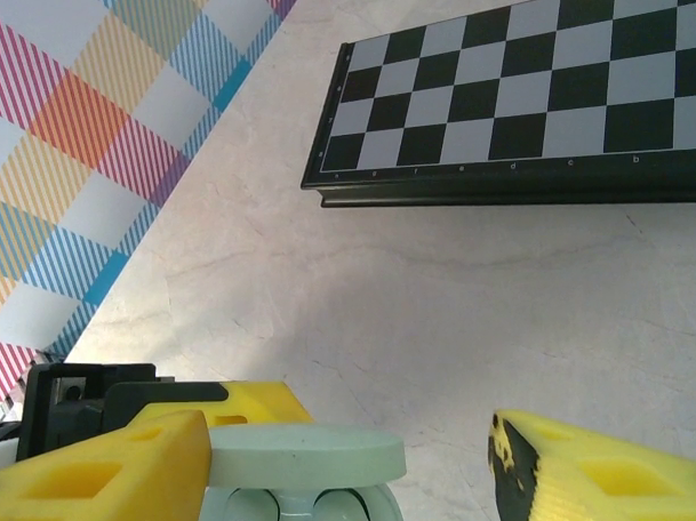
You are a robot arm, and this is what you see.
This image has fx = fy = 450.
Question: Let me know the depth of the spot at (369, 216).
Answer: ~44 centimetres

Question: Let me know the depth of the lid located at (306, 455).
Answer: ~9 centimetres

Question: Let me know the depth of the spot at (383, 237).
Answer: ~42 centimetres

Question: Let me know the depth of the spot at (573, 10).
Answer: ~37 centimetres

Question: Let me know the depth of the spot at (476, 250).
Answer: ~38 centimetres

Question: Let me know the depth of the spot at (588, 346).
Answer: ~31 centimetres

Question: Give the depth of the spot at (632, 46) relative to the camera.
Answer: ~33 centimetres

